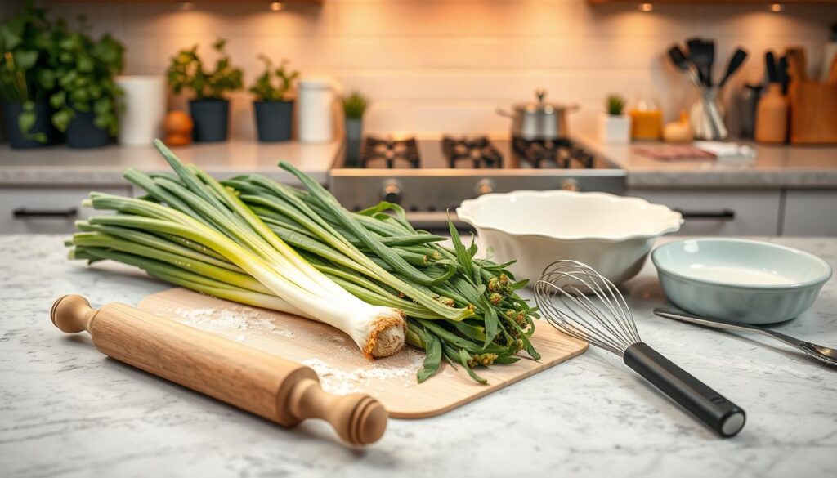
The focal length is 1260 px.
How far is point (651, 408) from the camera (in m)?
1.110
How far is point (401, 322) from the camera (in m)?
1.177
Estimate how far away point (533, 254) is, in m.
1.356
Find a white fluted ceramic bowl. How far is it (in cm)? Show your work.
Location: (568, 230)
Endpoints: (459, 217), (677, 230)
Span in the image = sqrt((677 - 459)^2 + (230 - 217)^2) = 218 px
Actual span ≈ 25.4 cm
Distance = focal length * actual span / span in the image = 1260 * 25.4 / 218 = 146.8 cm
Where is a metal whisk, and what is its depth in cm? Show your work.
Location: (620, 337)
Endpoints: (543, 274), (737, 431)
Span in the image = sqrt((737 - 543)^2 + (431 - 274)^2) = 250 px
Actual span ≈ 25.1 cm
Distance = focal length * actual span / span in the image = 1260 * 25.1 / 250 = 126.5 cm
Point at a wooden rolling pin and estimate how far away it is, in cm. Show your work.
Location: (220, 368)
Endpoints: (52, 308), (386, 426)
Span in the image = sqrt((386 - 52)^2 + (426 - 308)^2) = 354 px
Actual span ≈ 30.8 cm
Distance = focal length * actual span / span in the image = 1260 * 30.8 / 354 = 109.6 cm
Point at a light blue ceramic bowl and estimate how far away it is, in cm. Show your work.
Location: (740, 279)
Endpoints: (658, 270), (822, 285)
Span in the image = sqrt((822 - 658)^2 + (285 - 270)^2) = 165 px
Actual span ≈ 17.5 cm
Distance = focal length * actual span / span in the image = 1260 * 17.5 / 165 = 133.6 cm
